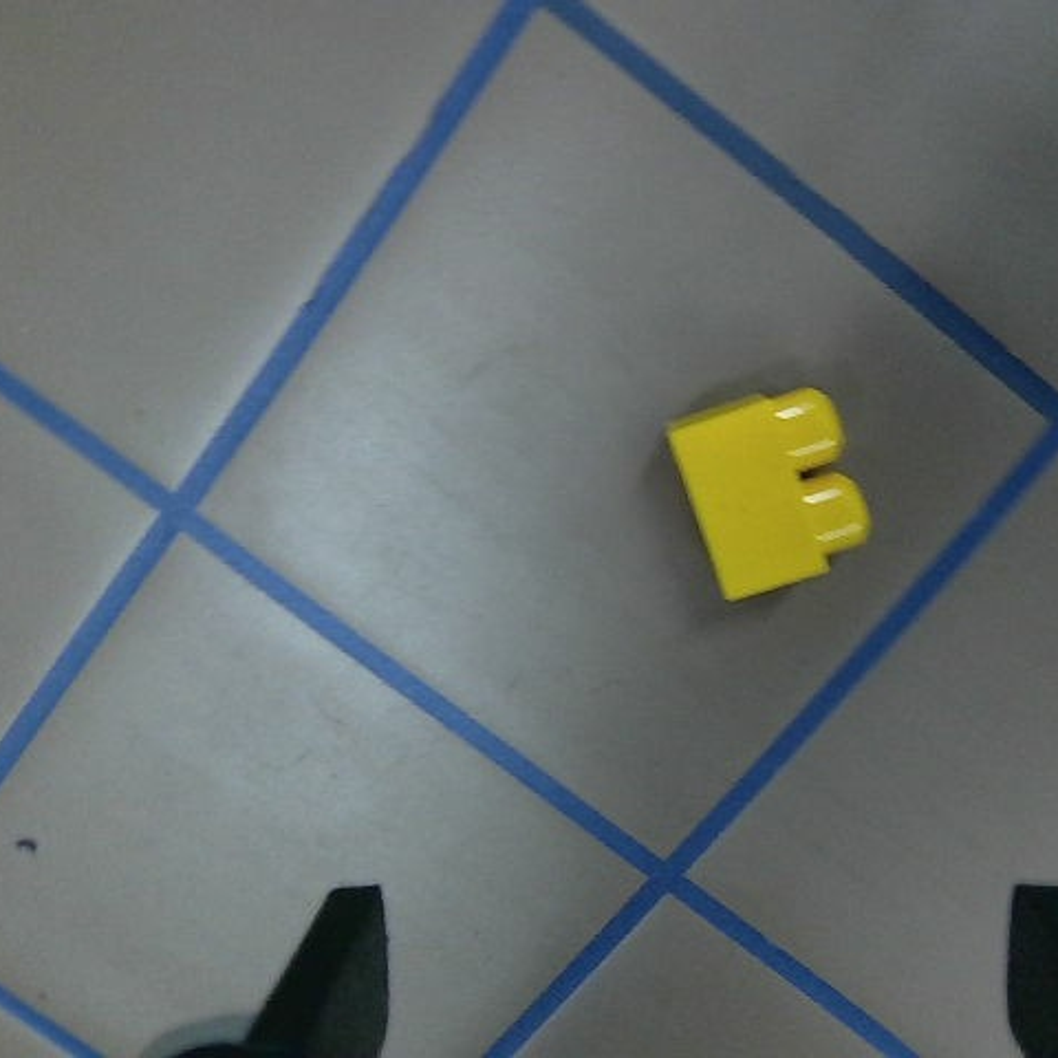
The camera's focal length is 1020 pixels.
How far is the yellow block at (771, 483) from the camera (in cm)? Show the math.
True size ≈ 6.4 cm
Edges: (744, 400), (802, 578)
Apparent size = √((802 - 744)² + (578 - 400)²) = 187 px
Depth = focal length × true size / apparent size = 1020 × 6.4 / 187 = 34.9 cm
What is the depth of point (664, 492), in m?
0.380
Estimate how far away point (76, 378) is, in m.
0.386
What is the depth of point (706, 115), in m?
0.348
